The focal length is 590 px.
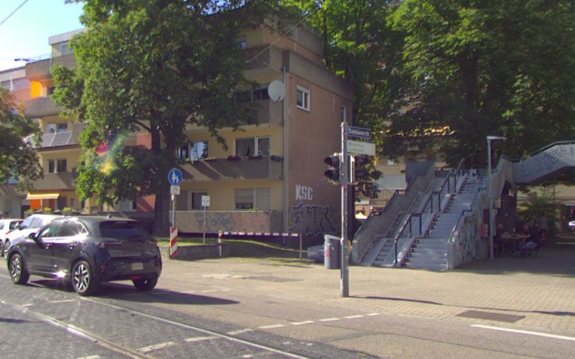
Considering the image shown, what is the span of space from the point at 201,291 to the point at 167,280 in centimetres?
226

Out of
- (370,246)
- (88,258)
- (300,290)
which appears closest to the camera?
(88,258)

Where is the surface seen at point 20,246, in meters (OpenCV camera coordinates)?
(-6.03, 1.45, 12.53)

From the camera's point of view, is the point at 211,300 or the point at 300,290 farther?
the point at 300,290

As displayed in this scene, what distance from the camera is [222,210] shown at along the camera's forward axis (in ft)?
103

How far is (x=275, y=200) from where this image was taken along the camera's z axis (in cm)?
3170

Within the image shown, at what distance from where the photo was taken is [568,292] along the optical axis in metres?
13.7

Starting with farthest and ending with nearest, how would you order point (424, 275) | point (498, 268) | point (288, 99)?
1. point (288, 99)
2. point (498, 268)
3. point (424, 275)

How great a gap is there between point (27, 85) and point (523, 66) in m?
39.4

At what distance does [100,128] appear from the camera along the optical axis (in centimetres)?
2725

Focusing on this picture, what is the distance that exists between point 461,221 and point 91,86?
1571 centimetres

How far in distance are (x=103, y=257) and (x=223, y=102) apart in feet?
52.0

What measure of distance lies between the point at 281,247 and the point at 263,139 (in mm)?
12416

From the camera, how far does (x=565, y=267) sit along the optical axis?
20014 millimetres

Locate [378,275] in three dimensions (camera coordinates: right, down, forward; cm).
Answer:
(232, 245, 1611)

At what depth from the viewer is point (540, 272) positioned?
1827 centimetres

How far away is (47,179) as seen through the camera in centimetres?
4110

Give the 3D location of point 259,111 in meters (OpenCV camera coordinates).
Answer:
(-1.50, -3.36, 30.61)

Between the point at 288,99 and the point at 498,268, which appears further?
the point at 288,99

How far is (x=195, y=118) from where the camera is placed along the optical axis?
97.4 ft

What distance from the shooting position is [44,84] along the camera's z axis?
4393 cm

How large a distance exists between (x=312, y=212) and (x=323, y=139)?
14.4ft

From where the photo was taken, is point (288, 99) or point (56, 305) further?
point (288, 99)
